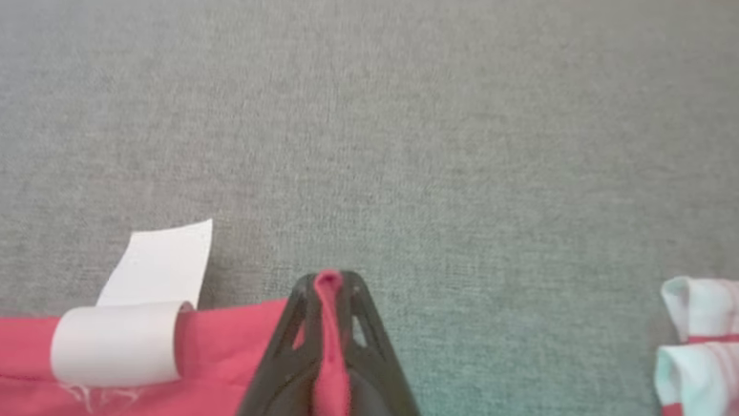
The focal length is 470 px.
**Question:** What's the camera's distance to the spot at (x=215, y=288)?
1. 23.8 cm
2. 13.2 cm
**Answer:** 2

**Question:** Depth estimate for the spot at (x=537, y=277), please.
1. 6.3 cm
2. 9.5 cm
3. 14.4 cm
**Answer:** 3

**Question:** Estimate the distance between the camera and the spot at (x=68, y=150).
1. 40.2 cm
2. 9.7 cm
3. 15.6 cm
4. 25.0 cm
**Answer:** 3

**Question:** Does the spot at (x=563, y=400) sit beyond the 22 cm mark from the camera?
1. No
2. Yes
**Answer:** 1

**Question:** Is the separation between the spot at (x=478, y=22) and the camera under 30 cm?
1. Yes
2. No
**Answer:** 1

**Question:** What depth would a depth sensor at the camera report for the spot at (x=587, y=30)?
1. 31.4 cm
2. 10.2 cm
3. 21.6 cm
4. 14.9 cm
**Answer:** 3

